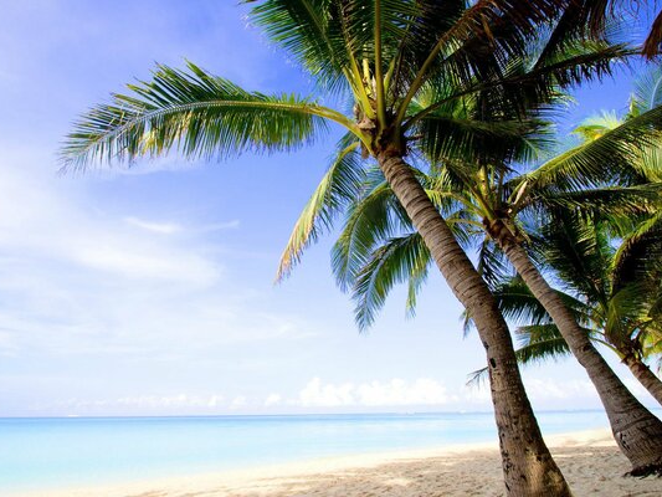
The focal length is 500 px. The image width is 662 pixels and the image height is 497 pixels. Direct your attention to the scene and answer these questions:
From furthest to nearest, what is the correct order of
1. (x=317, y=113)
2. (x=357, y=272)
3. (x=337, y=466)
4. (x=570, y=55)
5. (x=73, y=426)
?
(x=73, y=426)
(x=337, y=466)
(x=357, y=272)
(x=570, y=55)
(x=317, y=113)

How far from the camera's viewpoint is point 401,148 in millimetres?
5171

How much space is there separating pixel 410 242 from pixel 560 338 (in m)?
4.58

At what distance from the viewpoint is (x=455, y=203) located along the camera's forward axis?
9.70 meters

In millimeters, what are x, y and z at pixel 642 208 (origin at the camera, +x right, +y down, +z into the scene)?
(5067, -658, 8229)

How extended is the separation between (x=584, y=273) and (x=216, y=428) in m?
48.0

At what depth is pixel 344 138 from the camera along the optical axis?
27.2 ft

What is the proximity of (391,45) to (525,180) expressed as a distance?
3.69 metres

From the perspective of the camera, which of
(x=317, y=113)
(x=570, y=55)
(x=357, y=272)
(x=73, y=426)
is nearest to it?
(x=317, y=113)

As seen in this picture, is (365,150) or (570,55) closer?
(365,150)

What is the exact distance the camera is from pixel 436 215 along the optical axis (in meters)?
4.51

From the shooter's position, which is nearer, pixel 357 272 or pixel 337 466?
pixel 357 272

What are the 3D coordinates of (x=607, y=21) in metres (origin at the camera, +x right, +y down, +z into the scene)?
(3.32, -2.72, 6.06)

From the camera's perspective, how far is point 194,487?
33.8ft

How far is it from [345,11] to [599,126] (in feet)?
27.9

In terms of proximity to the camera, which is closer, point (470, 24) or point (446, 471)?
point (470, 24)

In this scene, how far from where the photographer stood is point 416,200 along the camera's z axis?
463 centimetres

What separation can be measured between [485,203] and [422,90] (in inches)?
78.5

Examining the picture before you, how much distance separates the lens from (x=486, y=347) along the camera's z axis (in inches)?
155

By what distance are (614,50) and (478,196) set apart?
2.74 metres

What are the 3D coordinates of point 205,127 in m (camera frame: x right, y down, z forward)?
(-1.45, -1.40, 5.74)

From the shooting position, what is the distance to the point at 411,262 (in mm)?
9170

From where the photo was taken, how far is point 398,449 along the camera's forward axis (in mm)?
21011
